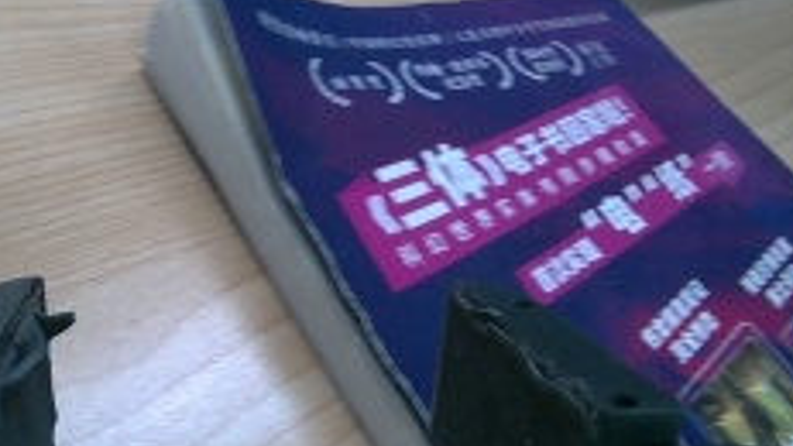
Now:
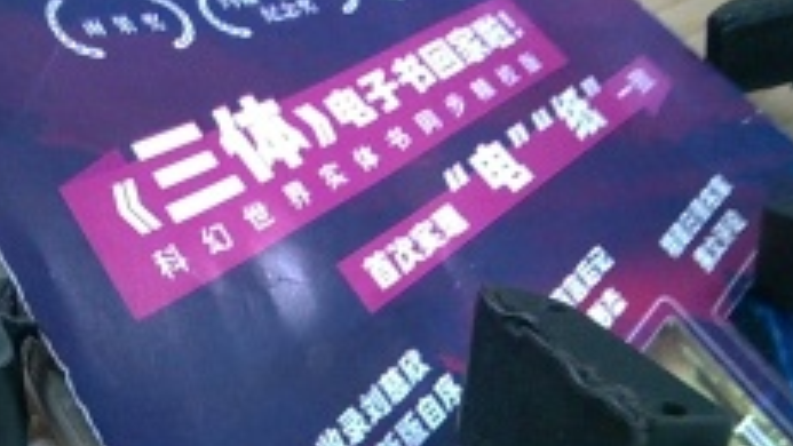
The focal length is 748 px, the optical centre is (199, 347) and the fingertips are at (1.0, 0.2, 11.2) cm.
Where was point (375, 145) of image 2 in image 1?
[533, 189]
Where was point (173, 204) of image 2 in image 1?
[405, 215]
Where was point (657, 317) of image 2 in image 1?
[740, 336]
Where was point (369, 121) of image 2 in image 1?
[526, 171]
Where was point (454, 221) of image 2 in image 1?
[591, 250]
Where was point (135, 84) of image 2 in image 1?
[370, 127]
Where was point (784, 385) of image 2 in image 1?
out of view
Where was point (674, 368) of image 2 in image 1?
[755, 373]
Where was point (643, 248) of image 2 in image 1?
[729, 285]
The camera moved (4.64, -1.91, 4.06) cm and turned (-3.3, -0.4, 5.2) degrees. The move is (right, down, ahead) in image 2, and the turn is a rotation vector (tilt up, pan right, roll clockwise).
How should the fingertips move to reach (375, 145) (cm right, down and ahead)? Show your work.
Match in image 1: (533, 189)
Lens distortion: small
Corrected for the turn = (533, 189) rotated by (3.3, 0.4, -5.2) degrees = (526, 112)
Disparity in x = 526 − 375 = 151 px
Pixels from centre = 526 − 199 = 327 px
Depth = (focal length × move right − pixels from centre × move ahead) / disparity = (748 × 4.64 − 327 × 4.06) / 151 = (3470.72 − 1327.62) / 151 = 2143.1 / 151 = 14.2 cm
Right of the camera = (x − centre x) × depth / focal length = (375 − 199) × 14.2 / 748 = 3.3 cm
Down from the camera = (y − centre y) × depth / focal length = (145 − 347) × 14.2 / 748 = -3.8 cm
Offset = (right, down, depth) − fingertips = (3.3, -3.8, 14.2) − (1.0, 0.2, 11.2) = (2.3, -4.0, 3.0) cm
If I closed now, would that point be between the fingertips? no
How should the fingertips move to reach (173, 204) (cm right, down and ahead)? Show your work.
Match in image 1: (405, 215)
Lens distortion: small
Corrected for the turn = (405, 215) rotated by (3.3, 0.4, -5.2) degrees = (398, 151)
Disparity in x = 398 − 173 = 225 px
Pixels from centre = 398 − 199 = 199 px
Depth = (focal length × move right − pixels from centre × move ahead) / disparity = (748 × 4.64 − 199 × 4.06) / 225 = (3470.72 − 807.94) / 225 = 2662.78 / 225 = 11.8 cm
Right of the camera = (x − centre x) × depth / focal length = (173 − 199) × 11.8 / 748 = -0.4 cm
Down from the camera = (y − centre y) × depth / focal length = (204 − 347) × 11.8 / 748 = -2.3 cm
Offset = (right, down, depth) − fingertips = (-0.4, -2.3, 11.8) − (1.0, 0.2, 11.2) = (-1.4, -2.5, 0.6) cm
If I closed now, would that point be between the fingertips? no
